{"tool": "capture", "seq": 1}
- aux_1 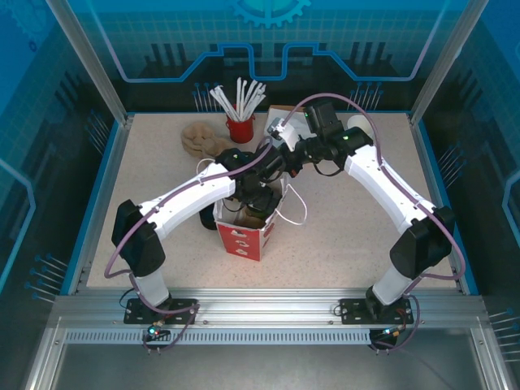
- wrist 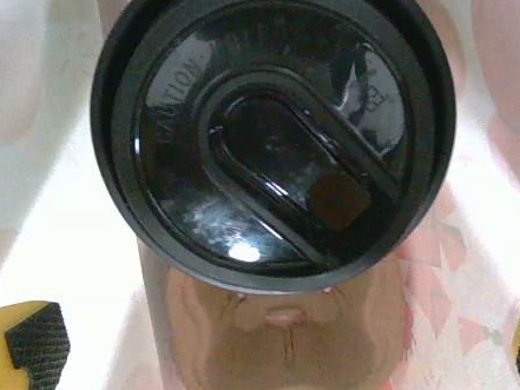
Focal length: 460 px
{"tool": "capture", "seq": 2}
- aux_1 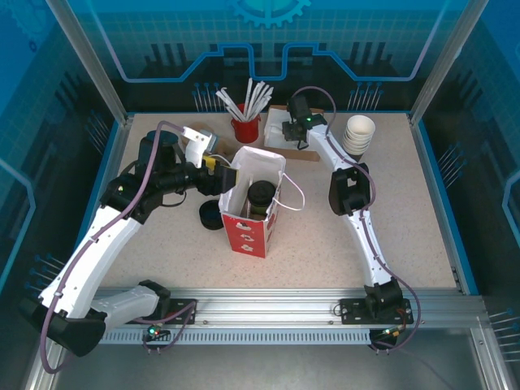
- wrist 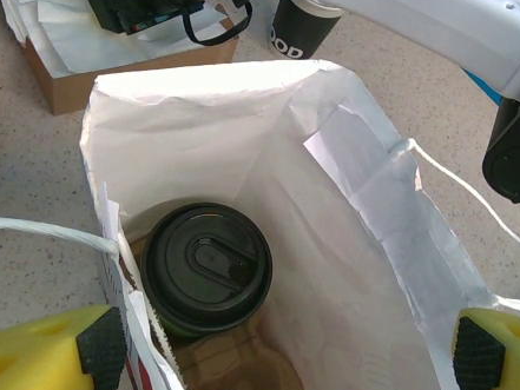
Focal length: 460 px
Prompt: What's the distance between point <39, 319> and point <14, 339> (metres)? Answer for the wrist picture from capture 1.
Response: Roughly 0.007 m

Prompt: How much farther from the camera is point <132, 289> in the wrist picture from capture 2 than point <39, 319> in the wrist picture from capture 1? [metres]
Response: 0.091 m

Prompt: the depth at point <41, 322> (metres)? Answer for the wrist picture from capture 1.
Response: Roughly 0.091 m

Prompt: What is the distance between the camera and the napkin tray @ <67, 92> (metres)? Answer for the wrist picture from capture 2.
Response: Roughly 0.439 m

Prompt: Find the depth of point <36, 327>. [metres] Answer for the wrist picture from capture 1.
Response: Roughly 0.089 m

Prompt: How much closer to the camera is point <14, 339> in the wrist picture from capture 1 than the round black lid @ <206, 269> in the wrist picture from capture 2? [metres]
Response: 0.217 m

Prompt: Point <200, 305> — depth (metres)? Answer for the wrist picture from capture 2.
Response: Roughly 0.287 m

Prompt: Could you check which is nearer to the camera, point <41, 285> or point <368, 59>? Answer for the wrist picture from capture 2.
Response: Point <41, 285>

